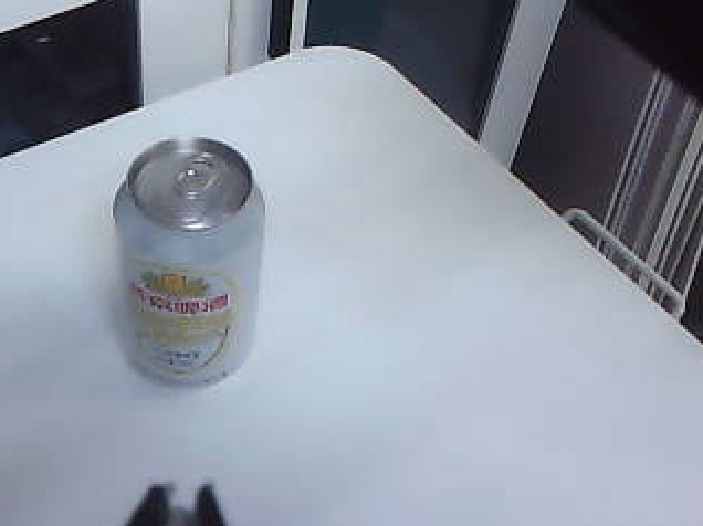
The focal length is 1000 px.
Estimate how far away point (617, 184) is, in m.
1.100
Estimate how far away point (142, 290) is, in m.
0.437
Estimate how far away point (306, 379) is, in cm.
49.6
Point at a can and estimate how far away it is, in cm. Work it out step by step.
Pixel: (186, 206)
Opposite edges: (122, 260), (259, 260)
Apparent size = 259 - 122 = 137 px
Physical size ≈ 5.9 cm
Depth = focal length · physical size / apparent size = 1000 · 5.9 / 137 = 43.1 cm
